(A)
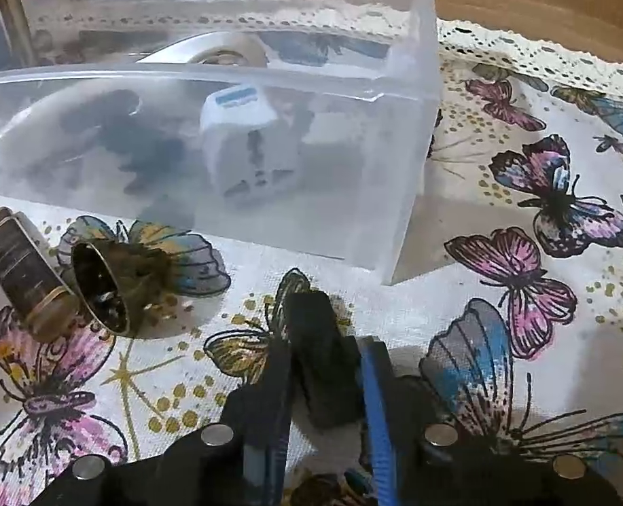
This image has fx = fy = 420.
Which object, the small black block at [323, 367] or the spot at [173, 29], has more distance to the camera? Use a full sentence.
Measured from the camera, the farther of the small black block at [323, 367] and the spot at [173, 29] is the spot at [173, 29].
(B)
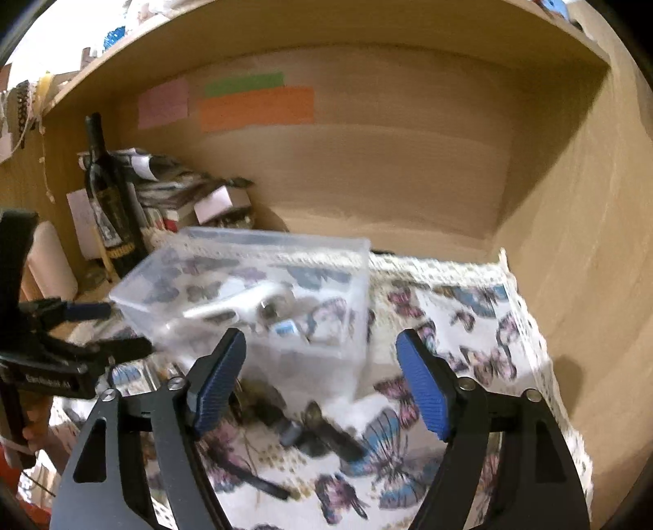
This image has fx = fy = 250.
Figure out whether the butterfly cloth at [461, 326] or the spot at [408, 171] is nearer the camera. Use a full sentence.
From the camera's viewpoint, the closer of the spot at [408, 171] and the butterfly cloth at [461, 326] is the butterfly cloth at [461, 326].
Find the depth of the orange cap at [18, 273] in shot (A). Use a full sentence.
The orange cap at [18, 273] in shot (A) sits 136 mm from the camera.
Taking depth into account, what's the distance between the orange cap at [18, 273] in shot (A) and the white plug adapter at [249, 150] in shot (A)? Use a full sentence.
The real-world distance between the orange cap at [18, 273] in shot (A) and the white plug adapter at [249, 150] in shot (A) is approximately 106 mm.
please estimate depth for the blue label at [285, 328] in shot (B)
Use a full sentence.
The blue label at [285, 328] in shot (B) has a depth from the camera of 220 mm.
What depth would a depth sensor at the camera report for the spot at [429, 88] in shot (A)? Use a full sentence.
Looking through the camera, the spot at [429, 88] in shot (A) is about 89 mm away.
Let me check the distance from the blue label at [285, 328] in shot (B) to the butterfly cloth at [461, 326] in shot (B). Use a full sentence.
Going straight from the blue label at [285, 328] in shot (B) to the butterfly cloth at [461, 326] in shot (B) covers 206 mm.
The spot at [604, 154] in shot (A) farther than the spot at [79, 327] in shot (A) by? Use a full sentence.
From the viewpoint, the spot at [604, 154] in shot (A) is farther than the spot at [79, 327] in shot (A) by approximately 57 mm.
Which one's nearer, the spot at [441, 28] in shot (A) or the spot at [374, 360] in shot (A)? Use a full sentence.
Of the spot at [441, 28] in shot (A) and the spot at [374, 360] in shot (A), the shallower in depth is the spot at [374, 360] in shot (A).
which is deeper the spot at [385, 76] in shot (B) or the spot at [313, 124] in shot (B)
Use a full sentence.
Out of the spot at [385, 76] in shot (B) and the spot at [313, 124] in shot (B), the one further from the camera is the spot at [313, 124] in shot (B).
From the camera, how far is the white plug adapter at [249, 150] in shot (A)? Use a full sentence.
The z-distance from the camera to the white plug adapter at [249, 150] in shot (A) is 117 mm.
